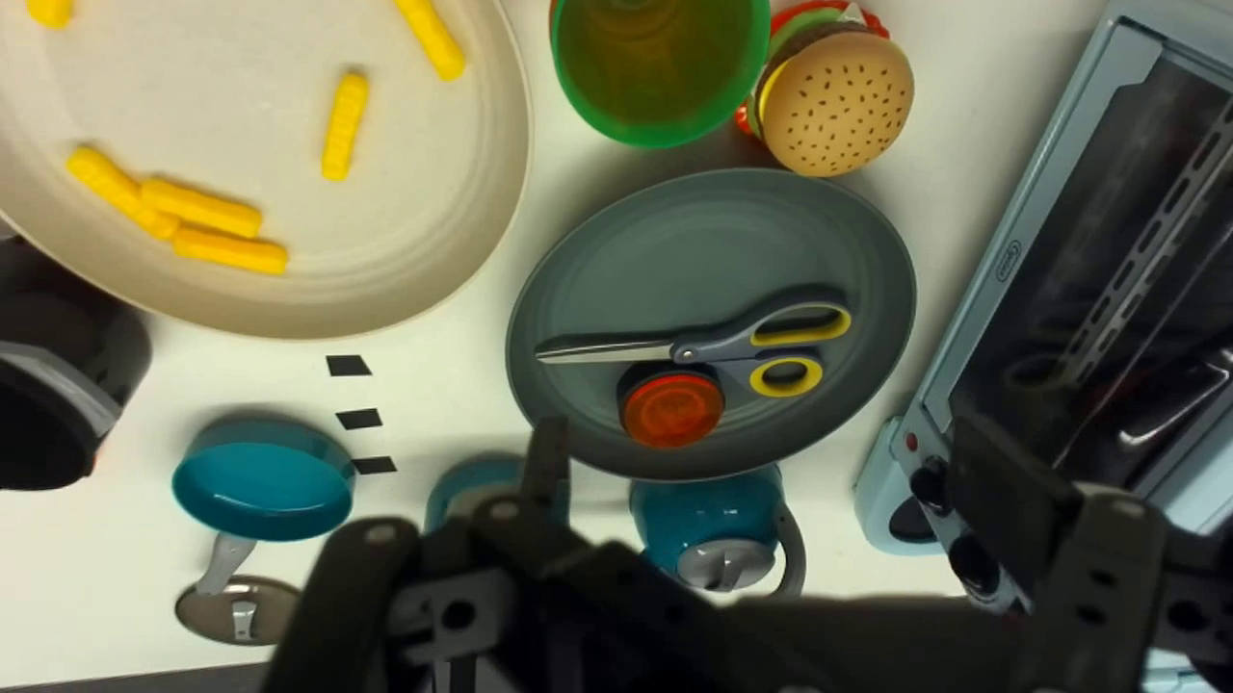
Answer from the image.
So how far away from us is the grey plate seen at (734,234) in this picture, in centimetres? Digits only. 40.6
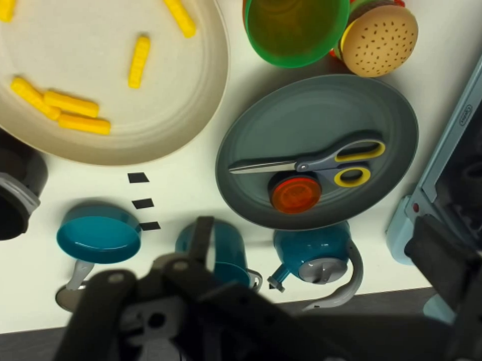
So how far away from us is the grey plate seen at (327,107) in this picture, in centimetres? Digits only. 42.9
